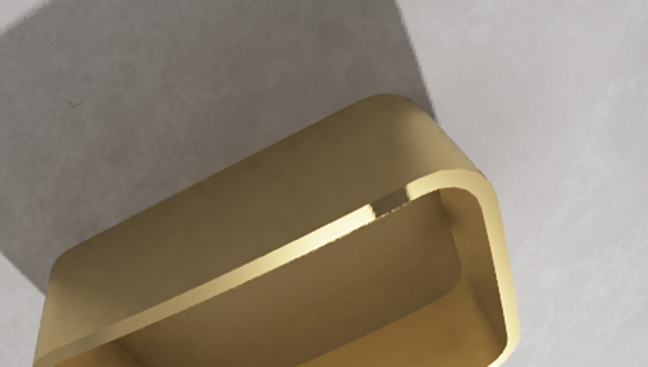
Query: Please report the distance between the lens and the tray located at x=297, y=320.
[1] 4.1 in
[2] 7.0 in
[3] 20.2 in
[4] 11.9 in
Result: [2]
Query: How far into the scene is point x=47, y=319, counting from the camera?
[1] 4.7 in
[2] 21.1 in
[3] 10.0 in
Result: [1]
Query: Do you think point x=65, y=320 or point x=389, y=83 is closer to the camera?
[1] point x=389, y=83
[2] point x=65, y=320
Result: [2]
Query: Can you tell me which is farther away, point x=123, y=344 or point x=372, y=181?
[1] point x=372, y=181
[2] point x=123, y=344
Result: [2]
